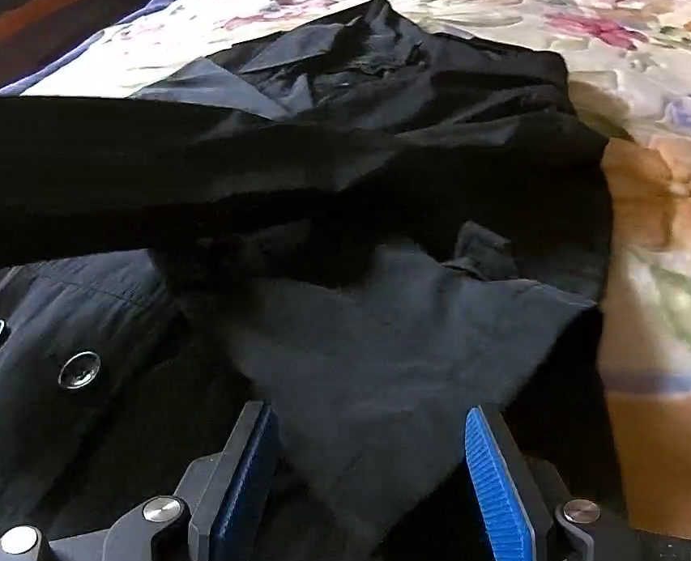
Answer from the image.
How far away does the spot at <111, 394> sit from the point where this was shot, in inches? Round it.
The z-distance from the camera to the spot at <111, 394> is 7 inches.

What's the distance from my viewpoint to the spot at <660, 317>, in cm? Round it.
The spot at <660, 317> sits 22 centimetres from the camera.

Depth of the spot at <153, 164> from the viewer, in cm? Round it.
The spot at <153, 164> sits 21 centimetres from the camera.

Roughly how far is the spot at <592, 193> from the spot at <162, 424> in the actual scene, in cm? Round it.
The spot at <592, 193> and the spot at <162, 424> are 27 centimetres apart.

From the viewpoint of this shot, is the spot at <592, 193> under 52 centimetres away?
yes

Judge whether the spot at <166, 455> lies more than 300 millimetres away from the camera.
no

